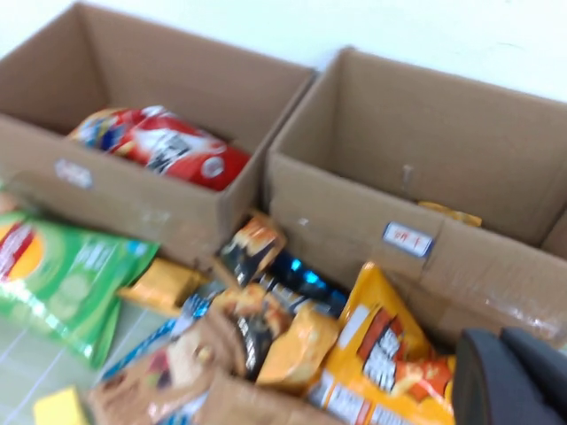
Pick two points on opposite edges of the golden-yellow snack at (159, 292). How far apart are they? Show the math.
True span ≈ 5.4 cm
Opposite edges: (153, 309), (172, 262)
Span in pixels = sqrt((172 - 153)^2 + (309 - 262)^2) = 51 px
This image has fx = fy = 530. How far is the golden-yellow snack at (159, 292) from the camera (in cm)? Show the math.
Distance from the camera = focal length * true span / span in pixels = 530 * 5.4 / 51 = 56.1 cm
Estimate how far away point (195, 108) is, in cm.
69.8
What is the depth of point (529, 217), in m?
0.57
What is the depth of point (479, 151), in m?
0.54
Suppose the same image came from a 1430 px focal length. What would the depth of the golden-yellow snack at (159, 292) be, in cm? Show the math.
Distance from the camera = focal length * true span / span in pixels = 1430 * 5.4 / 51 = 151.4 cm
